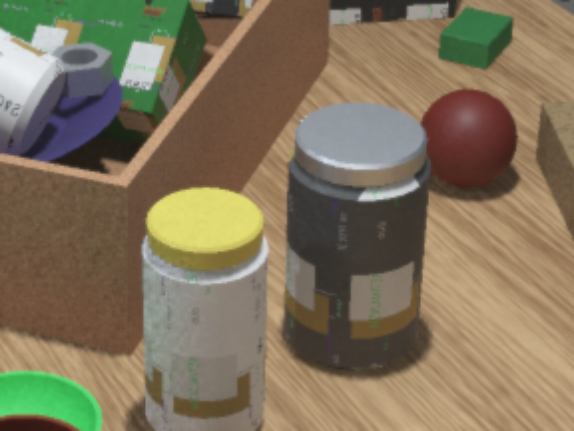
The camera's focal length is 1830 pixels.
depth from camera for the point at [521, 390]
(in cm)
Around 108.4 centimeters.

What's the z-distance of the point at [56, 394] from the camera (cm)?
Roughly 104.0 centimeters.

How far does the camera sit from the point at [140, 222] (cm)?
The point at [140, 222] sits about 106.9 centimeters away.

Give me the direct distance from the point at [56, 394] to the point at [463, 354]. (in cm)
About 24.8 centimeters, straight-line.

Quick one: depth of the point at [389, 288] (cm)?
106.1 centimeters from the camera.

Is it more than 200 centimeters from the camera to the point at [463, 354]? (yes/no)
No.

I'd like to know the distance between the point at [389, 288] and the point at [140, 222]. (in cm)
It comes to 14.9 centimeters.

